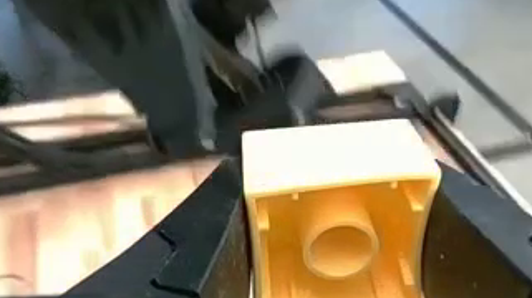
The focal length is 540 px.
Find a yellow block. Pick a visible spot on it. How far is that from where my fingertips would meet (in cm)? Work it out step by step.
Where the fingertips would meet: at (340, 188), depth ~ 10.9 cm
Yellow block: at (342, 179), depth ~ 8.6 cm
Forward = object depth - fingertip depth = 8.6 - 10.9 = -2.3 cm
Right of the fingertips ~ -0.2 cm
Down from the fingertips ~ -0.5 cm
Distance = sqrt(forward**2 + right**2 + down**2) = sqrt((-2.3)**2 + (-0.2)**2 + (-0.5)**2) = 2.4 cm
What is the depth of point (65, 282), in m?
0.55
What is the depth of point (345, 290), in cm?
9.5
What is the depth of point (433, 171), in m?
0.09
